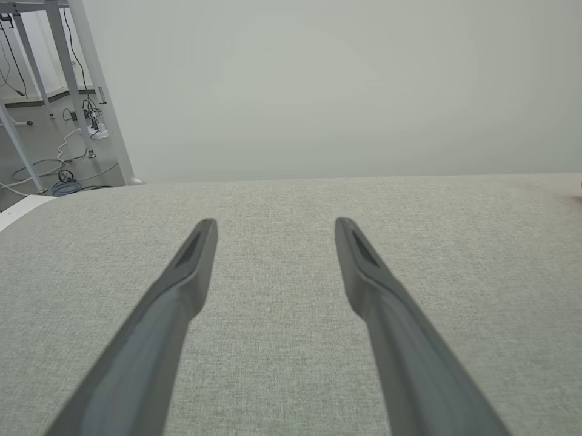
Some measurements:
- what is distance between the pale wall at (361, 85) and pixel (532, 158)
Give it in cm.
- 43.6 centimetres
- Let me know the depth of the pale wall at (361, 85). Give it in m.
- 0.575 metres
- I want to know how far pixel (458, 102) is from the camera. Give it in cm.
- 60.6 centimetres
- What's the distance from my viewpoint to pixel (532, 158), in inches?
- 27.2 inches
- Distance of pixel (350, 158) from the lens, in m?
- 0.667 metres
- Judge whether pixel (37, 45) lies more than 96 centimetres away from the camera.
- Yep
